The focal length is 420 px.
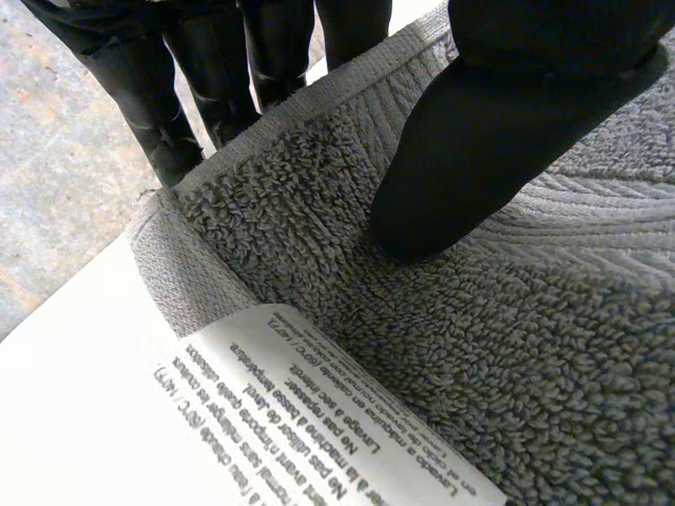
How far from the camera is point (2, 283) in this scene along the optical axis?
18.32 inches

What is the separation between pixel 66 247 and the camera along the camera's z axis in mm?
487

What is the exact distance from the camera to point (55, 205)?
0.469 metres

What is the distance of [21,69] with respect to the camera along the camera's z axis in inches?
16.60

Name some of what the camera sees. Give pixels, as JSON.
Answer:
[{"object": "white care label", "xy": [327, 421]}]

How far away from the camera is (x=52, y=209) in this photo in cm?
46.8

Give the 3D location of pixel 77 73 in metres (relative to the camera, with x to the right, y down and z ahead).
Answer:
(-0.283, -0.199, 0.445)

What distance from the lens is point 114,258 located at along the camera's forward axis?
0.463 m

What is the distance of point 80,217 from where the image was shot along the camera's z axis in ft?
1.590

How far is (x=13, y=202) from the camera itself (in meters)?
0.449
